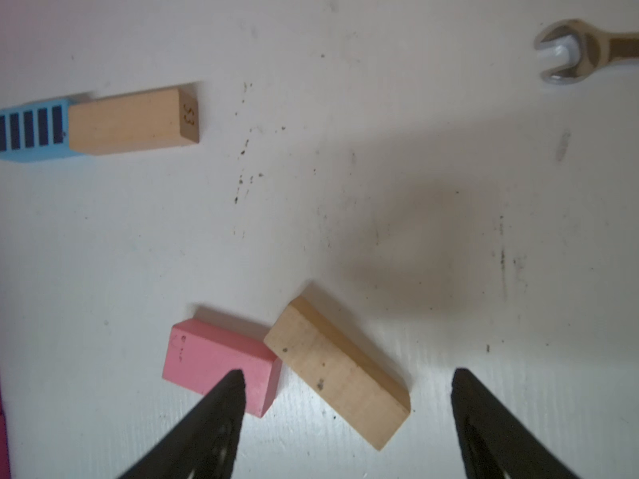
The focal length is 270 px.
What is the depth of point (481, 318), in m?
0.138
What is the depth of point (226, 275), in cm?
15.7
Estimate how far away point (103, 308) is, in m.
0.169
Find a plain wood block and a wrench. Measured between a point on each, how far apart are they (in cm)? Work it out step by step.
Plain wood block: at (336, 373), depth ~ 13.3 cm
Wrench: at (619, 48), depth ~ 12.4 cm
Gap across the image ~ 19.5 cm
Depth gap = 13.3 - 12.4 = 0.9 cm
Total distance = sqrt(gap across the image**2 + depth gap**2) = sqrt(19.5**2 + 0.9**2) = 19.5 cm
